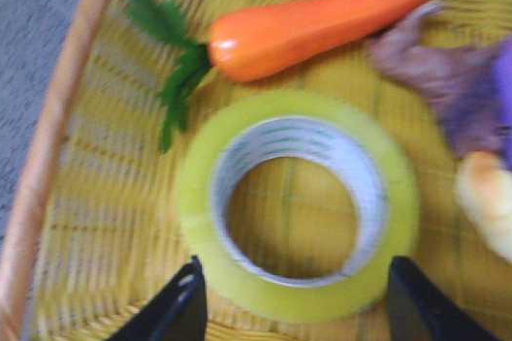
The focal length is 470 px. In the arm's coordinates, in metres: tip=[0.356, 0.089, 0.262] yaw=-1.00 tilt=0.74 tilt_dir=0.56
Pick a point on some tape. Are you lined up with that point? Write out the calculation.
Tape: at (271, 125)
Where the gripper would land, going straight down: (294, 319)
Gap right in the picture: about -0.009 m
Gap up in the picture: about 0.091 m
Picture right, in the arm's axes = (cos(yaw), sin(yaw)) = (cos(-1.00), sin(-1.00)) = (0.540, -0.841)
Picture up, in the arm's axes = (-sin(yaw), cos(yaw)) = (0.841, 0.540)
Move = gap right * picture right + gap up * picture up = -0.009 * (0.540, -0.841) + 0.091 * (0.841, 0.540) = (0.072, 0.057) m
Target = tip + move = (0.356, 0.089) + (0.072, 0.057) = (0.428, 0.146) m
Length of the move = sqrt(0.072^2 + 0.057^2) = 0.092 m
Lined up (within 0.02 m)? 0.092 >= 0.02, so no
